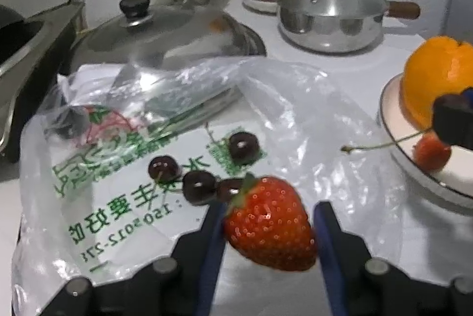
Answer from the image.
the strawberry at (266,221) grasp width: 1.3 inches.
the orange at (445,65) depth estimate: 8.7 inches.
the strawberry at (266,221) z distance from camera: 3.9 inches.
